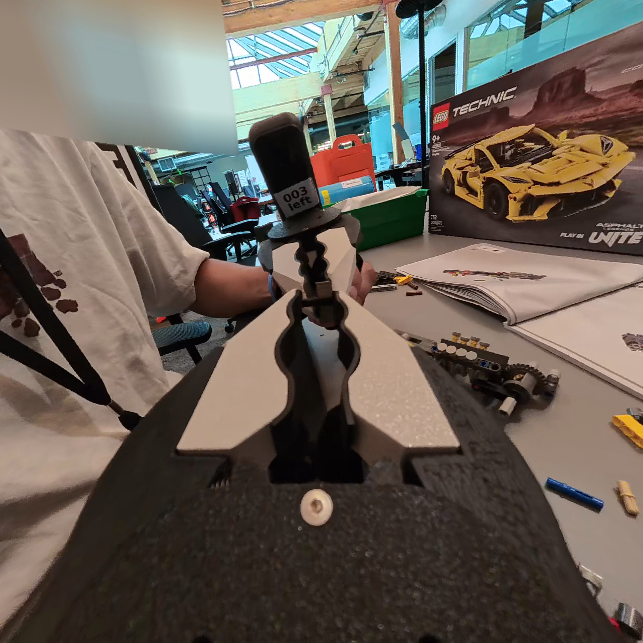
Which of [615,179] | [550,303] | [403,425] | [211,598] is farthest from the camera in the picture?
[615,179]

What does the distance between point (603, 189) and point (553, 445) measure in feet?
1.345

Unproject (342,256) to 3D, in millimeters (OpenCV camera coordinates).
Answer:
(15, -45, 187)

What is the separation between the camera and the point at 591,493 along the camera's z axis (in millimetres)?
155

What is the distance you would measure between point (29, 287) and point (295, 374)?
0.215 metres

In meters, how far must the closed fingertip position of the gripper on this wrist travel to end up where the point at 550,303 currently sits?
0.293

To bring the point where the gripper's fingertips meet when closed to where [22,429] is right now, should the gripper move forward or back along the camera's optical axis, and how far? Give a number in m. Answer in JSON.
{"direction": "forward", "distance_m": 0.032}

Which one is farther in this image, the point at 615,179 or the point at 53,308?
the point at 615,179

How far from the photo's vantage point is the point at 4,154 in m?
0.213

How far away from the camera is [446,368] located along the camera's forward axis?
0.246 metres

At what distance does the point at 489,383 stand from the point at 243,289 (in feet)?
1.159

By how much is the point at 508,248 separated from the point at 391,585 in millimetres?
588

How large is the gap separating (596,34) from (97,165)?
5362 millimetres

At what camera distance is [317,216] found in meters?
0.258

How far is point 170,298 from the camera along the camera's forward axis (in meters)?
0.409

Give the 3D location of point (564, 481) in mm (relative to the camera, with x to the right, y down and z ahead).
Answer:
(147, 97, 163)

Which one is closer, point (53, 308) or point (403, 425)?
point (403, 425)

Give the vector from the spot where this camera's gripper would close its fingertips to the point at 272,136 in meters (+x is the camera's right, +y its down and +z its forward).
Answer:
(-0.038, -0.132, 0.062)

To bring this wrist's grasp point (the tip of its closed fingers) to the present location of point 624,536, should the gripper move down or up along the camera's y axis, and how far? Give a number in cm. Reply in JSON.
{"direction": "down", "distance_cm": 12.4}

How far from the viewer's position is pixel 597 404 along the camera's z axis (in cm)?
20.2

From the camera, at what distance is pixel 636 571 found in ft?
0.414

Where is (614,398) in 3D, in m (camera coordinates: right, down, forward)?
(0.220, 0.058, 0.203)

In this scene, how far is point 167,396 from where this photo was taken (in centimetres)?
7.7

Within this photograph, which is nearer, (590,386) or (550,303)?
(590,386)

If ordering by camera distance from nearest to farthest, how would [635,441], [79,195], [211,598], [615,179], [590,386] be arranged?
[211,598] < [635,441] < [590,386] < [79,195] < [615,179]

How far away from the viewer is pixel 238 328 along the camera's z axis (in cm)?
40.8

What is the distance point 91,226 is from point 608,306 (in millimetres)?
542
